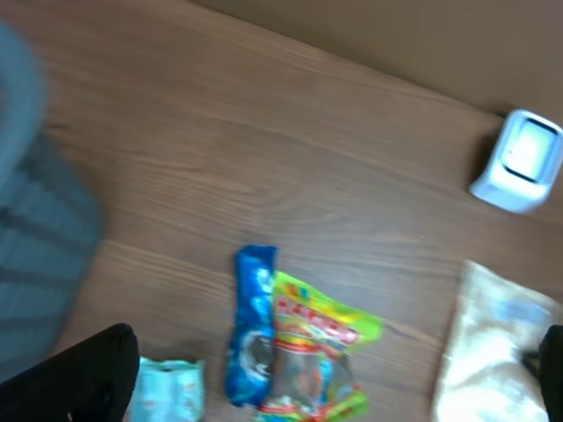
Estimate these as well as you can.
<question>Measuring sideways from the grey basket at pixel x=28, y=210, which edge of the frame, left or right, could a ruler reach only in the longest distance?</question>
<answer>right</answer>
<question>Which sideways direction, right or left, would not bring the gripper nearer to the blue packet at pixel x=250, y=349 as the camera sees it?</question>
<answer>right</answer>
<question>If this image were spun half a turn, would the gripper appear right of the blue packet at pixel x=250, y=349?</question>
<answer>no</answer>
